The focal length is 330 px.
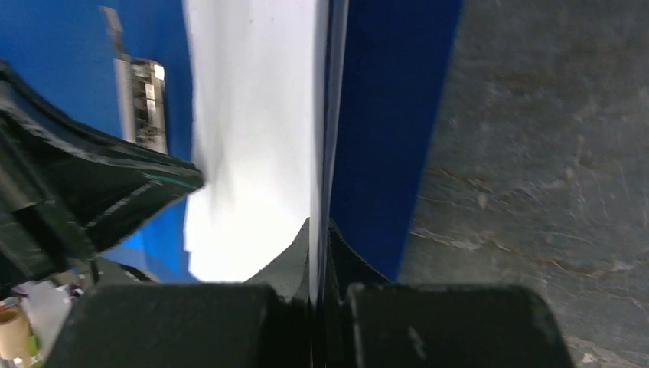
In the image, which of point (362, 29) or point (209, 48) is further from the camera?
point (209, 48)

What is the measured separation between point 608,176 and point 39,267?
254 mm

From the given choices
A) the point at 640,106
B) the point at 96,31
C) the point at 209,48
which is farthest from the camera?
the point at 96,31

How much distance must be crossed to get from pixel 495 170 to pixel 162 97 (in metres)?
0.232

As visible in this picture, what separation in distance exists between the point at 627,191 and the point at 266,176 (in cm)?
16.5

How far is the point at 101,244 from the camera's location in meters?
0.196

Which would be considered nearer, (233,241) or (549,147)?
(549,147)

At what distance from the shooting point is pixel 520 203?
137 mm

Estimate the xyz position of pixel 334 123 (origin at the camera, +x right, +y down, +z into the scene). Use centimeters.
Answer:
(0.6, -3.1, 16.6)

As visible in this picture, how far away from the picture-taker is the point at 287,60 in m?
0.170

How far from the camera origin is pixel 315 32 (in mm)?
156

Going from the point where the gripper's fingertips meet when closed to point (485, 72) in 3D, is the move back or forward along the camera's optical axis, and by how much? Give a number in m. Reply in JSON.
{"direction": "back", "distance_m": 0.019}

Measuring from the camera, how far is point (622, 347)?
0.429 feet

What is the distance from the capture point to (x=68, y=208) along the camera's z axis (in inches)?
6.69

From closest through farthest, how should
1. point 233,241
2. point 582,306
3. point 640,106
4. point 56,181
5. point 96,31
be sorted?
point 640,106 < point 582,306 < point 56,181 < point 233,241 < point 96,31

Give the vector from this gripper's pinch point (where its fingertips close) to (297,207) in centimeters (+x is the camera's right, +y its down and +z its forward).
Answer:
(-1.4, -0.4, 4.1)

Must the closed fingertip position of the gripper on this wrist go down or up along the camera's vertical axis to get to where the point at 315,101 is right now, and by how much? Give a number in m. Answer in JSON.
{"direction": "up", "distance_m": 0.059}

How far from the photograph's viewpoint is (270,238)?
212mm

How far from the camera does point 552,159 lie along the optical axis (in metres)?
0.126

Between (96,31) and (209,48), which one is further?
(96,31)

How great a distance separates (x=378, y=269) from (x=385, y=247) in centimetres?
1.5

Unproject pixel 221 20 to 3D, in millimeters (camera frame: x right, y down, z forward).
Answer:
(-59, -96, 191)

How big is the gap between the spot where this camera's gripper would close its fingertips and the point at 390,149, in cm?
5.0

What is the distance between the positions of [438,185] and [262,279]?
10.3 cm

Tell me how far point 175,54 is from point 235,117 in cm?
7.2

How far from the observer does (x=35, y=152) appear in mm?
158

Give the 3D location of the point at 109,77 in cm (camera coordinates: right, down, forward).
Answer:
(-18.2, -9.3, 28.0)
